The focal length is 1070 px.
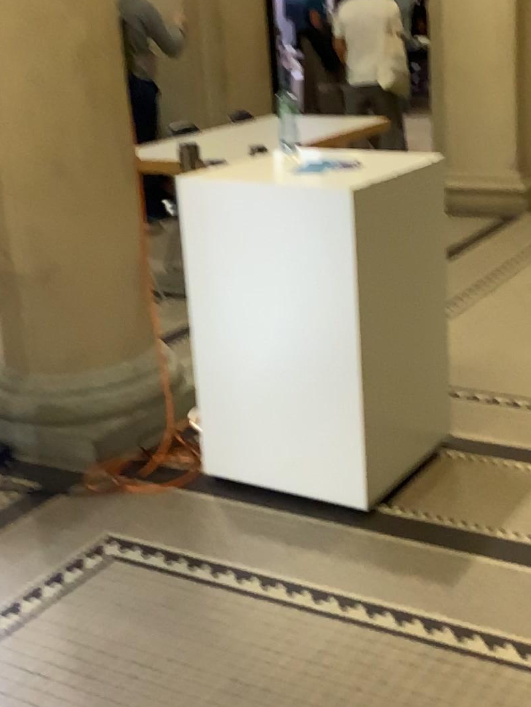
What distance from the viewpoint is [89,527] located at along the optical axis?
3.29 m

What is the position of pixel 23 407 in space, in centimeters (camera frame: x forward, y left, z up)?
(382, 83, -18)

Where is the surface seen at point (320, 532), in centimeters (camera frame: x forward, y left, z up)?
(314, -16, -52)

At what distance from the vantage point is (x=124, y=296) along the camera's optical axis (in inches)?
152

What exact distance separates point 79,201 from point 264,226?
865mm

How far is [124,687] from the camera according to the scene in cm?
253

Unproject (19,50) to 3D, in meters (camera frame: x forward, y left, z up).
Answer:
(3.44, 0.78, 0.96)

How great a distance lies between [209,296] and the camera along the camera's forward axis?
10.7ft

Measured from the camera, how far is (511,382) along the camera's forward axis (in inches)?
162

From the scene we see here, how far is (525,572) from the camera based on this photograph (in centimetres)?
281

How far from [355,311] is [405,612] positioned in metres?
0.83

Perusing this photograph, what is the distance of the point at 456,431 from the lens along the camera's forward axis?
147 inches

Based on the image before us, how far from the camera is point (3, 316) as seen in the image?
380 centimetres

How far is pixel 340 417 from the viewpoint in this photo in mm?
3131
